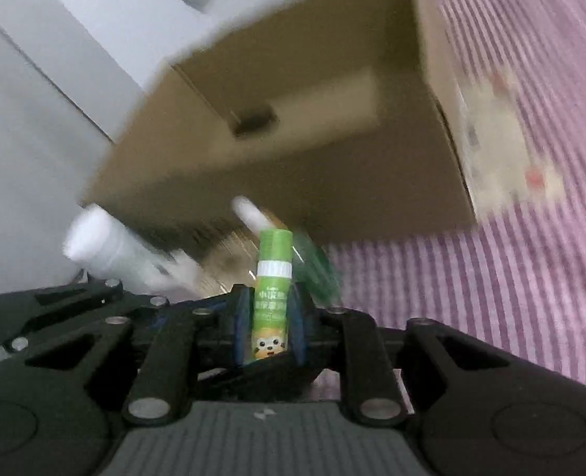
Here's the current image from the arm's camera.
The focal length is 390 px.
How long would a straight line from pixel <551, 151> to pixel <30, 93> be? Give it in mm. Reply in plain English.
approx 1441mm

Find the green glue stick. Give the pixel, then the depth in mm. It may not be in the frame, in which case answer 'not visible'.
<271, 295>, 136mm

